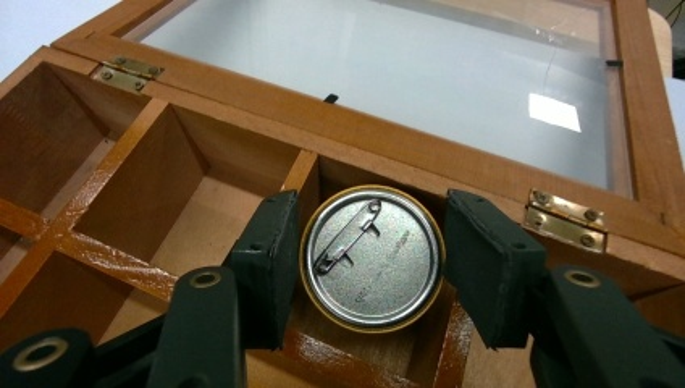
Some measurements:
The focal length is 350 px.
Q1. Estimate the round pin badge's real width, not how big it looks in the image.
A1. approximately 36 mm

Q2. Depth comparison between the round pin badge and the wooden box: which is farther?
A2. the wooden box

